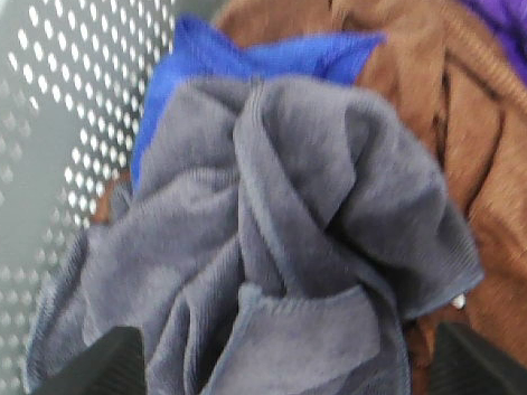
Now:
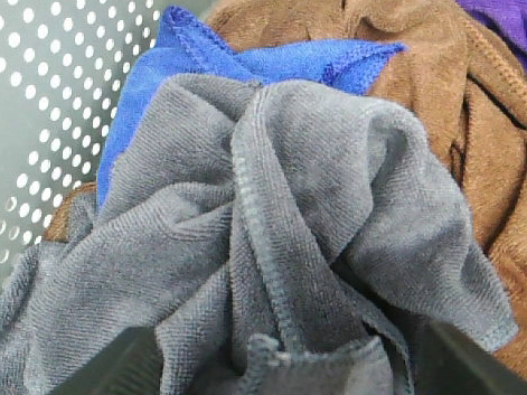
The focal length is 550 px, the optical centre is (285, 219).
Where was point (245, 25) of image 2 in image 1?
[249, 24]
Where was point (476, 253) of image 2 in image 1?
[451, 213]
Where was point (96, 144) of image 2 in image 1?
[129, 140]
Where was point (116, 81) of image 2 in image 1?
[141, 82]
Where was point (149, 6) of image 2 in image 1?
[164, 15]
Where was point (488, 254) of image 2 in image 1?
[468, 212]
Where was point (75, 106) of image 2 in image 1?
[108, 110]
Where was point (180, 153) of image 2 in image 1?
[194, 146]
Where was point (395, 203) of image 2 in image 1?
[376, 176]
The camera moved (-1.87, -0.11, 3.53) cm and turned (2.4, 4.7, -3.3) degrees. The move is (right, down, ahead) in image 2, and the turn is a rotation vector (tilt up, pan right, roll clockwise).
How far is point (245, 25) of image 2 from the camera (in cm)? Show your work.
Match in image 1: (249, 24)
Lens distortion: small
Corrected for the turn = (249, 24) rotated by (-2.4, -4.7, 3.3) degrees = (215, 45)
Parallax in x = 215 - 245 = -30 px
Pixels from centre = 215 - 285 = -70 px
Depth = (focal length * move right - pixels from centre * move ahead) / parallax = (550 * (-1.87) - (-70) * 3.53) / (-30) = (-1028.5 - (-247.1)) / (-30) = -781.4 / (-30) = 26.0 cm
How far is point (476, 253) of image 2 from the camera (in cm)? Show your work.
Match in image 1: (451, 213)
Lens distortion: small
Corrected for the turn = (451, 213) rotated by (-2.4, -4.7, 3.3) degrees = (402, 244)
Parallax in x = 402 - 476 = -74 px
Pixels from centre = 402 - 285 = 117 px
Depth = (focal length * move right - pixels from centre * move ahead) / parallax = (550 * (-1.87) - 117 * 3.53) / (-74) = (-1028.5 - 413.01) / (-74) = -1441.51 / (-74) = 19.5 cm
